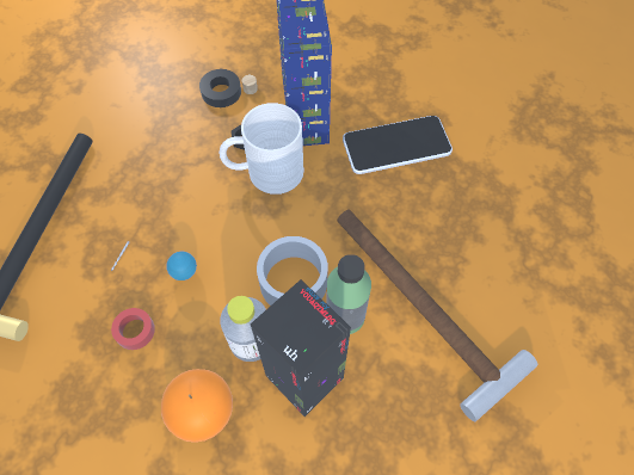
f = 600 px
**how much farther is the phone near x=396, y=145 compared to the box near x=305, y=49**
0.171m.

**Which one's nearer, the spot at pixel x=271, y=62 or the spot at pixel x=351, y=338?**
The spot at pixel x=351, y=338.

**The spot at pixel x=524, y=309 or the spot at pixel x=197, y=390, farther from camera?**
The spot at pixel x=524, y=309.

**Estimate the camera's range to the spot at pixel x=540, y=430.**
0.731m.

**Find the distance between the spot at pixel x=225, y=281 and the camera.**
0.825m.

